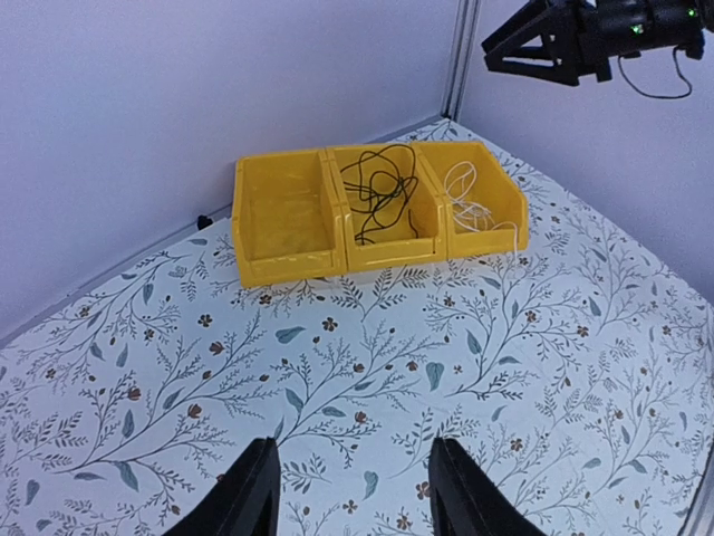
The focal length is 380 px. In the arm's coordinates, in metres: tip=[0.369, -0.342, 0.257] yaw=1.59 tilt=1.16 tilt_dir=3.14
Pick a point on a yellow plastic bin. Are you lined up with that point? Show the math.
Yellow plastic bin: pixel (288, 235)
Going straight down, the gripper lands at: (336, 512)
Gap right in the picture ≈ -0.074 m
Gap up in the picture ≈ 0.329 m
Picture right, in the arm's axes = (cos(yaw), sin(yaw)) = (cos(1.59), sin(1.59)) = (-0.019, 1.000)
Picture up, in the arm's axes = (-sin(yaw), cos(yaw)) = (-1.000, -0.019)
Move = gap right × picture right + gap up × picture up = -0.074 × (-0.019, 1.000) + 0.329 × (-1.000, -0.019) = (-0.328, -0.080) m
New position = tip + move = (0.369, -0.342) + (-0.328, -0.080) = (0.041, -0.422) m
Length of the move = √((-0.328)² + (-0.080)²) = 0.338 m
Lined up (within 0.02 m)? 0.338 ≥ 0.02, so no
